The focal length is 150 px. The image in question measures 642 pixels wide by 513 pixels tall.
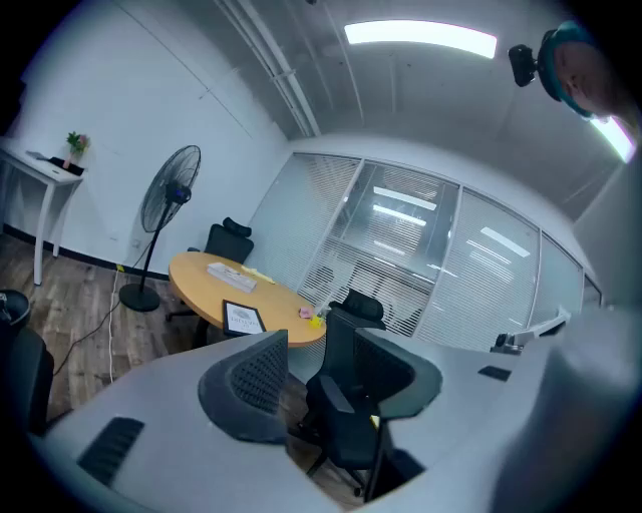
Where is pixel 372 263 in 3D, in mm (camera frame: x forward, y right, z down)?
(1291, 445, 62)

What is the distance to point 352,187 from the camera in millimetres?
1541

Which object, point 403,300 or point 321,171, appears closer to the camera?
point 403,300

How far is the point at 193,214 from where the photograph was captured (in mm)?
1361

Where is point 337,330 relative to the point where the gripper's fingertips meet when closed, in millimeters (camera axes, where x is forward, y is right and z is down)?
(784, 90, 415)

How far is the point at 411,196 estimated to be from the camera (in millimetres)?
1311

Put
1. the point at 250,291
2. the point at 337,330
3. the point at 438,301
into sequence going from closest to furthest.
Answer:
the point at 250,291, the point at 337,330, the point at 438,301

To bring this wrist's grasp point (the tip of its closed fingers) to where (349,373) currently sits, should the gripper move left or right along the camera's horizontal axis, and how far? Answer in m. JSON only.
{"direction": "right", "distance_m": 0.151}

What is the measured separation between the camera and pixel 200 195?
1.36 meters

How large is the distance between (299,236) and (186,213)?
1.30 m

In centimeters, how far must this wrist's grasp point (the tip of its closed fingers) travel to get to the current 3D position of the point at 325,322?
88.6

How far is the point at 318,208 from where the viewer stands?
159.8cm

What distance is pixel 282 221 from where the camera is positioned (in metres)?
1.71

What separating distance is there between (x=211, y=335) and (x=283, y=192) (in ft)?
5.99

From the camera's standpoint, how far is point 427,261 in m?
1.14

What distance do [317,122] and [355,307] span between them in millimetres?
2824

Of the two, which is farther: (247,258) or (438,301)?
(247,258)

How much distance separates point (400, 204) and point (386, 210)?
15.5 cm

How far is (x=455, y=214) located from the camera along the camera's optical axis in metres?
1.10

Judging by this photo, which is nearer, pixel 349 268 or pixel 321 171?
pixel 349 268

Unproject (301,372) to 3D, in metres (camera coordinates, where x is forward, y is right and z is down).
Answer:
(1.182, -0.188, 1.069)

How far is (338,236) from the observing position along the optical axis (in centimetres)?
146.0

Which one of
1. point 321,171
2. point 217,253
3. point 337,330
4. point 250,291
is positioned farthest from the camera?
point 321,171

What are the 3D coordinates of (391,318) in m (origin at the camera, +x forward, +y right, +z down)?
(1.124, 0.570, 0.510)

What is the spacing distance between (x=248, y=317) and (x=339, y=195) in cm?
144.3

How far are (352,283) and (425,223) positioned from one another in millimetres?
867

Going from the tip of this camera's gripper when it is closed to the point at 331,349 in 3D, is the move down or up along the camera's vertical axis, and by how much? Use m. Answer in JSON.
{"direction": "down", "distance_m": 0.495}
